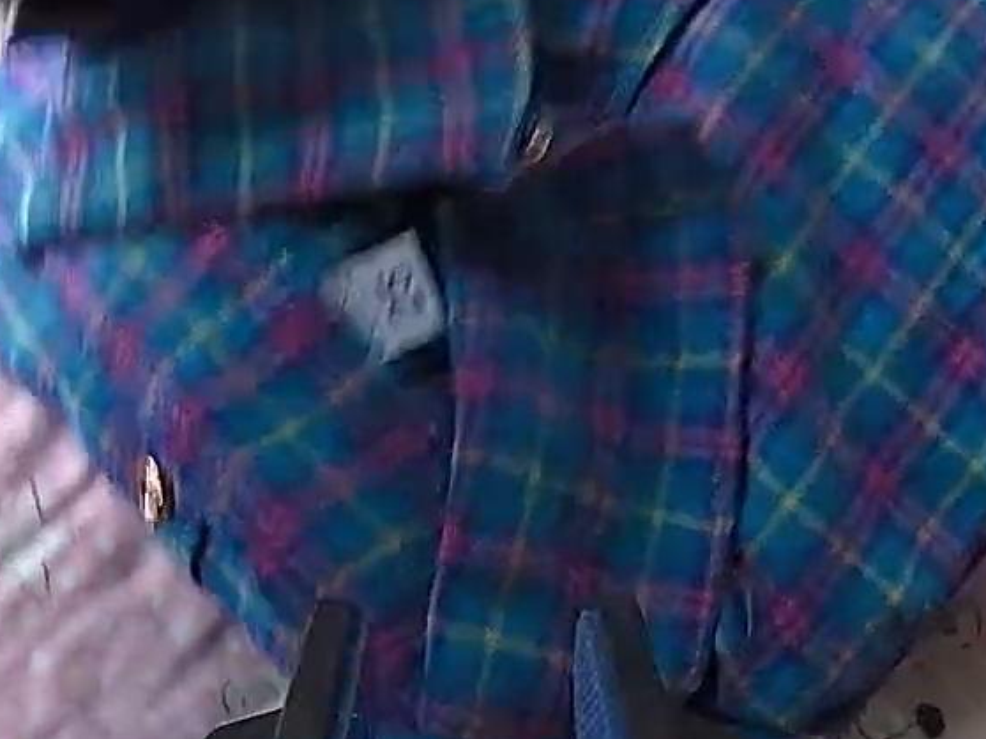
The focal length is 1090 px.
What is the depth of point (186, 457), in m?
0.185
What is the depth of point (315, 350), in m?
0.190
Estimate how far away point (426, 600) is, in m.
0.170
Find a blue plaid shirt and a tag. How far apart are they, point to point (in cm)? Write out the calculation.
Blue plaid shirt: pixel (794, 209), depth ≈ 19.0 cm
Tag: pixel (380, 289), depth ≈ 19.3 cm
Gap across the image ≈ 7.6 cm
Depth gap = 19.3 − 19.0 = 0.3 cm
Distance = √(gap across the image² + depth gap²) = √(7.6² + 0.3²) = 7.6 cm
